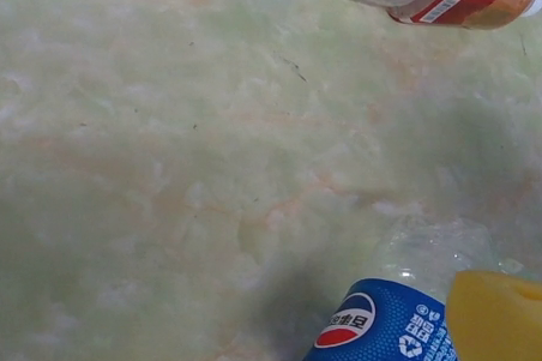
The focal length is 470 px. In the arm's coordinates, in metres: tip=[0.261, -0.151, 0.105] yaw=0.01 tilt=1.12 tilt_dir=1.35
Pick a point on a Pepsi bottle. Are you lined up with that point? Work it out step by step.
Pepsi bottle: at (386, 346)
Going straight down, the gripper lands at: (104, 323)
Gap right in the picture ≈ 0.082 m
Gap up in the picture ≈ -0.007 m
Picture right, in the arm's axes = (cos(yaw), sin(yaw)) = (cos(0.01), sin(0.01)) = (1.000, 0.010)
Picture up, in the arm's axes = (-sin(yaw), cos(yaw)) = (-0.010, 1.000)
Move = gap right * picture right + gap up * picture up = 0.082 * (1.000, 0.010) + (-0.007) * (-0.010, 1.000) = (0.082, -0.006) m
Target = tip + move = (0.261, -0.151) + (0.082, -0.006) = (0.343, -0.157) m
Length of the move = sqrt(0.082^2 + (-0.006)^2) = 0.082 m
Lined up (within 0.02 m)? 0.082 >= 0.02, so no
